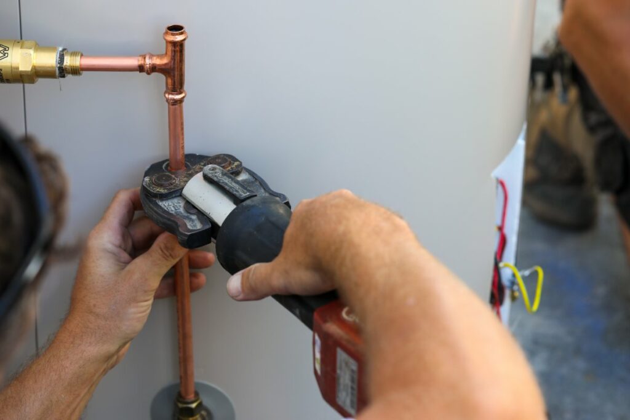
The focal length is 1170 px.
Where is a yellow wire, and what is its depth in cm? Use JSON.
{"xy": [523, 288], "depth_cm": 126.6}
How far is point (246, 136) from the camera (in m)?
1.059
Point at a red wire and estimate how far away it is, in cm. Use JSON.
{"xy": [499, 247], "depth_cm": 130.7}
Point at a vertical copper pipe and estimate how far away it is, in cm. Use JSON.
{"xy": [176, 163], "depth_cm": 102.4}
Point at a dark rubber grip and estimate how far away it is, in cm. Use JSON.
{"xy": [263, 246], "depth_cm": 95.8}
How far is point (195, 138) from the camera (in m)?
1.059
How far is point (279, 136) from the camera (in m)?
1.065
